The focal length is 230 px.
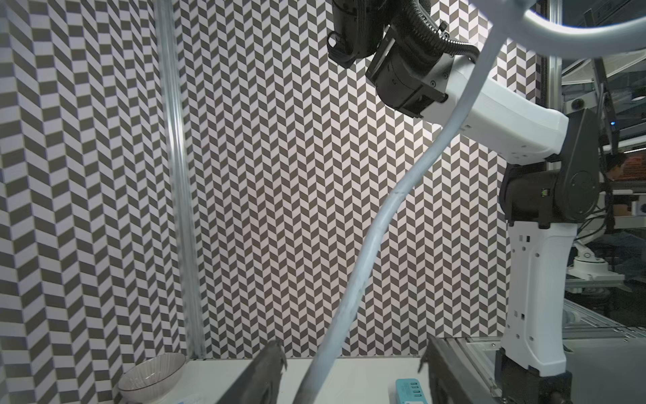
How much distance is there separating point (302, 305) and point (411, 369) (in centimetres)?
31.4

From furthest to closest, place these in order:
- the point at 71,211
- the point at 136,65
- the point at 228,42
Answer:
1. the point at 228,42
2. the point at 136,65
3. the point at 71,211

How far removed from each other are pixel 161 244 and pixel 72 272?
193 millimetres

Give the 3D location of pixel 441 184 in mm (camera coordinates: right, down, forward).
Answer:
(280, -70, 607)

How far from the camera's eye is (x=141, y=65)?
0.549m

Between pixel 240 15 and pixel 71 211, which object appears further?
pixel 240 15

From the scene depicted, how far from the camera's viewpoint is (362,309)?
0.637 meters

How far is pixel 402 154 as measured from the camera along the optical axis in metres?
0.606

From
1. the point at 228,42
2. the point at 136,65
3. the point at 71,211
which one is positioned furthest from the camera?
the point at 228,42

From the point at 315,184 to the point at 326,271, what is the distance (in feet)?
0.756

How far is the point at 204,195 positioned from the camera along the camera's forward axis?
2.105 feet

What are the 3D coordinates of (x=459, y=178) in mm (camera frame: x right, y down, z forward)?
(325, -85, 605)

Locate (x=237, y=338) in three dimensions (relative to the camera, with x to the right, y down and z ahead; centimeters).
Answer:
(-29.5, 34.8, 66.4)

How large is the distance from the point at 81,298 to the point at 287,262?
0.402 meters

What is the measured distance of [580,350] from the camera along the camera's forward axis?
0.553 m

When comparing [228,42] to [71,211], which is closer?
[71,211]

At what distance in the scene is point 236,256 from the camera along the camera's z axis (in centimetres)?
65.0

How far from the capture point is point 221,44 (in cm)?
60.7

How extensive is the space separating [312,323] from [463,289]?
43.1cm

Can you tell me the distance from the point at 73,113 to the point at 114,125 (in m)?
0.070

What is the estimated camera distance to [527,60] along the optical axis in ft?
1.957

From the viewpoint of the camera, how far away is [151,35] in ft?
1.895
